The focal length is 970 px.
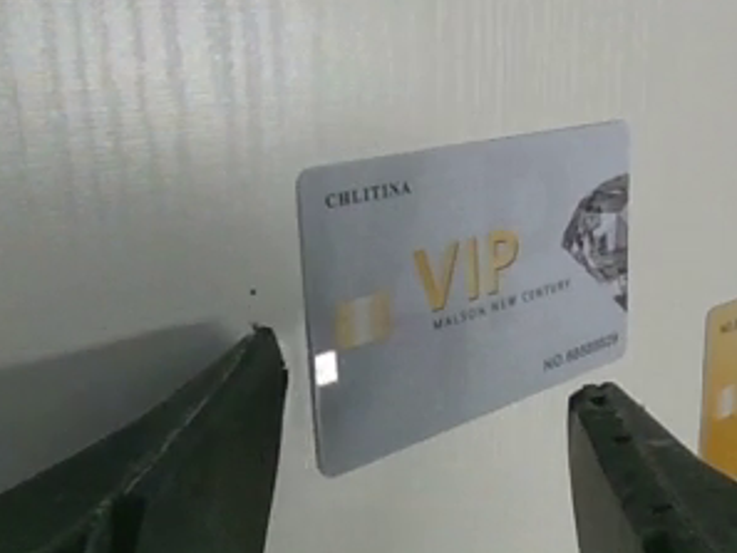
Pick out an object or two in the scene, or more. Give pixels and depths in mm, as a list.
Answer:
- silver card [465,291]: 181 mm

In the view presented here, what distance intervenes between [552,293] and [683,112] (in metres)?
0.056

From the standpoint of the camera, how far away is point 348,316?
6.48 inches

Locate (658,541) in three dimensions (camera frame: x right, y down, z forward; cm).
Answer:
(2.5, 2.3, 8.3)

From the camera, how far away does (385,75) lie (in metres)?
0.161

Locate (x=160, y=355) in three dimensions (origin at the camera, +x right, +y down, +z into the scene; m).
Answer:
(-0.030, 0.011, 0.144)

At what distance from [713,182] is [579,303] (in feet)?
0.179

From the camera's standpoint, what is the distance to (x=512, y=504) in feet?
0.658

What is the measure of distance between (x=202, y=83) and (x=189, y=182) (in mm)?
14

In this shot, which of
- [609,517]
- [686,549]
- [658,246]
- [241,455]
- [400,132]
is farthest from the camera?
[658,246]

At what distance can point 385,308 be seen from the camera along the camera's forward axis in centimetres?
16.9

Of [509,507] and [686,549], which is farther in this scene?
[509,507]

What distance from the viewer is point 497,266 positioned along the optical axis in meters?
0.186

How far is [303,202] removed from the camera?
155mm

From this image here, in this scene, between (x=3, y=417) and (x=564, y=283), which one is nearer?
(x=3, y=417)

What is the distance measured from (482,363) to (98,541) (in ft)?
0.363

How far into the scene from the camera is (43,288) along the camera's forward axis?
13.2cm

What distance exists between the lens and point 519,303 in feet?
0.629
